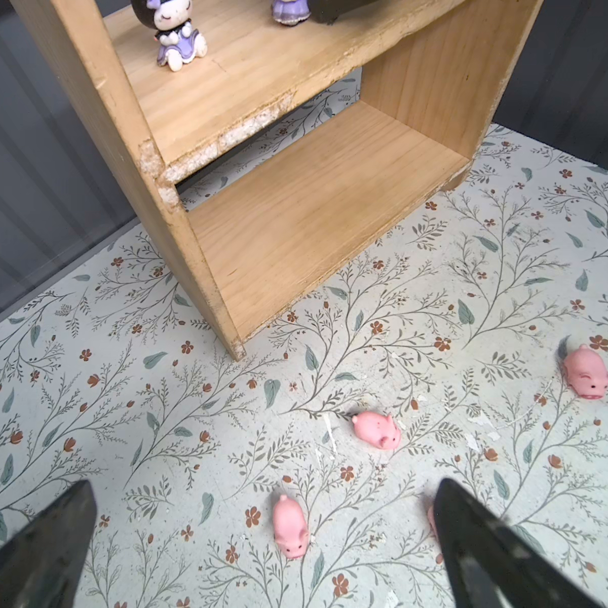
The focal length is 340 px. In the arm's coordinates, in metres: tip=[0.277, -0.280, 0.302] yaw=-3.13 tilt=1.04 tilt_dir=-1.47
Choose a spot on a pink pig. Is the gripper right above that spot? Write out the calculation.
Pink pig: pixel (291, 535)
Spot straight below the gripper: (306, 527)
Gap right in the image ≈ -0.014 m
Gap up in the image ≈ -0.005 m
Image right, in the arm's axes = (cos(yaw), sin(yaw)) = (cos(-3.13), sin(-3.13)) = (-1.000, -0.012)
Image up, in the arm's axes = (-sin(yaw), cos(yaw)) = (0.012, -1.000)
Move = gap right × image right + gap up × image up = -0.014 × (-1.000, -0.012) + (-0.005) × (0.012, -1.000) = (0.014, 0.005) m
Goal = tip + move = (0.277, -0.280) + (0.014, 0.005) = (0.291, -0.275) m
Distance to move = √(0.014² + 0.005²) = 0.015 m
Lined up (within 0.02 m)? 0.015 < 0.02, so yes
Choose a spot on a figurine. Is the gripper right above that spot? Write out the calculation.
Figurine: pixel (163, 22)
Spot straight below the gripper: (306, 527)
Gap right in the image ≈ -0.054 m
Gap up in the image ≈ 0.243 m
Image right, in the arm's axes = (cos(yaw), sin(yaw)) = (cos(-3.13), sin(-3.13)) = (-1.000, -0.012)
Image up, in the arm's axes = (-sin(yaw), cos(yaw)) = (0.012, -1.000)
Move = gap right × image right + gap up × image up = -0.054 × (-1.000, -0.012) + 0.243 × (0.012, -1.000) = (0.057, -0.242) m
Goal = tip + move = (0.277, -0.280) + (0.057, -0.242) = (0.334, -0.522) m
Distance to move = √(0.057² + (-0.242)²) = 0.249 m
Lined up (within 0.02 m)? 0.249 ≥ 0.02, so no
